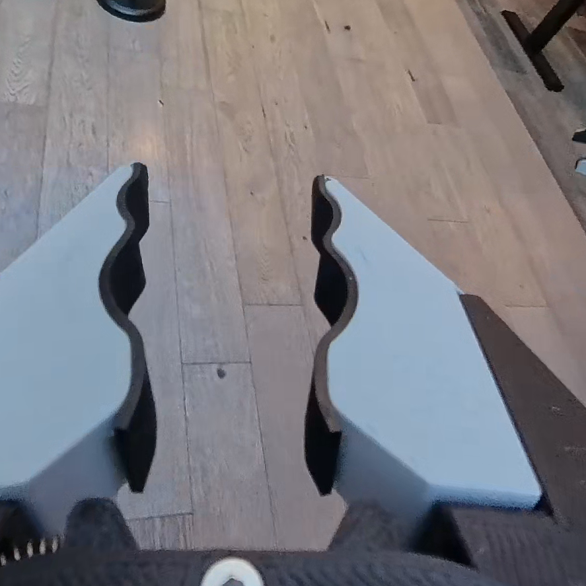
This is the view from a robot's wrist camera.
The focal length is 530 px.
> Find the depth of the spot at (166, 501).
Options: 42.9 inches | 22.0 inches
42.9 inches
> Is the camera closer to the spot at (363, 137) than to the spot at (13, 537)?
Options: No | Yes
No
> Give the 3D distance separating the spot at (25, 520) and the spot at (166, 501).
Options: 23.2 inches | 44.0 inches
44.0 inches
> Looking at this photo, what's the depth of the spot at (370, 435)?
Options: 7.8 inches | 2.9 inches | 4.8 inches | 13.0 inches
2.9 inches
